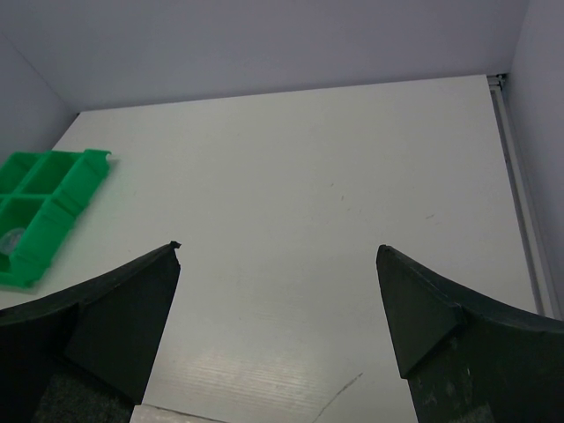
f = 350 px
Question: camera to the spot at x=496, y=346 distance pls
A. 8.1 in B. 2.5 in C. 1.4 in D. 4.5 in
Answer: B

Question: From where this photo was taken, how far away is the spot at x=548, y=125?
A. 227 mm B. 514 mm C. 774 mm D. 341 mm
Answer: B

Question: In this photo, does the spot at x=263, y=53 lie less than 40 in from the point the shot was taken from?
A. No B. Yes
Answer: B

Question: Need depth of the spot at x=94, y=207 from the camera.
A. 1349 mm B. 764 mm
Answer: B

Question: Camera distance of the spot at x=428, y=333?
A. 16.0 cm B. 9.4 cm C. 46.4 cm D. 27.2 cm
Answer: B

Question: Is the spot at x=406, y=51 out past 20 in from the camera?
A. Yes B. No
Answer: A

